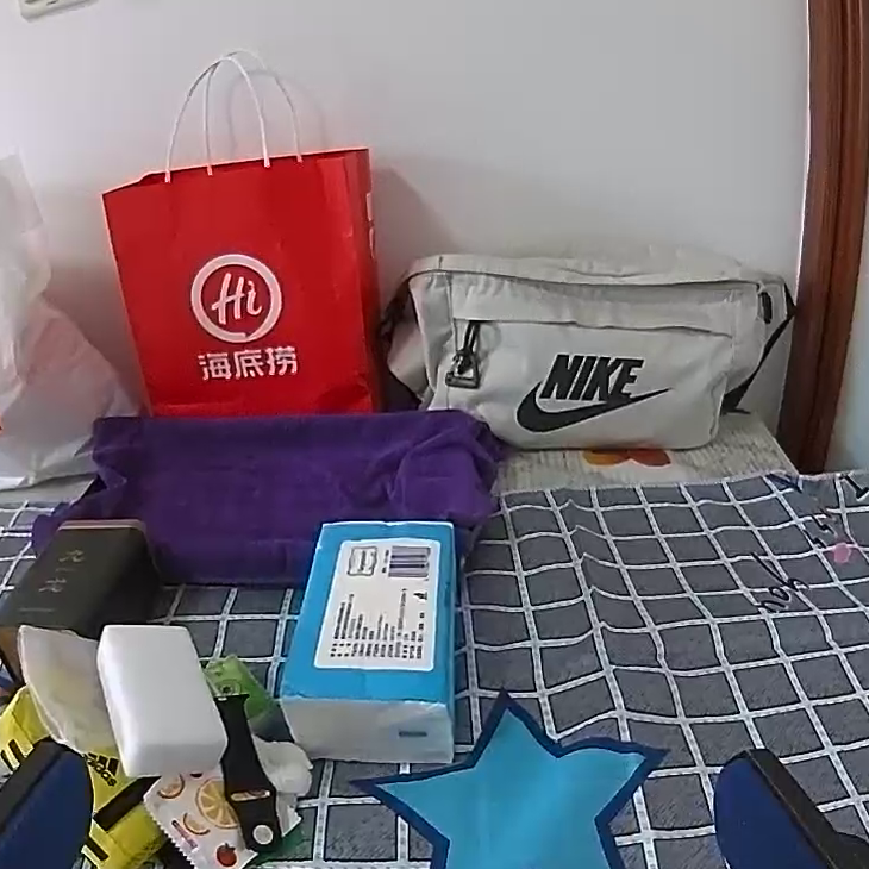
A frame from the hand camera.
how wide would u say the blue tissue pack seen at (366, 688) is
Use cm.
9.2 cm.
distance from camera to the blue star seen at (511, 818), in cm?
36.0 cm.
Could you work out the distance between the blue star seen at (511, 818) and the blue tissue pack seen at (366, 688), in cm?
10.2 cm.
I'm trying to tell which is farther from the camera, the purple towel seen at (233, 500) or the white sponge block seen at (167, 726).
The purple towel.
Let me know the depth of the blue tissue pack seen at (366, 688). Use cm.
37.5 cm.
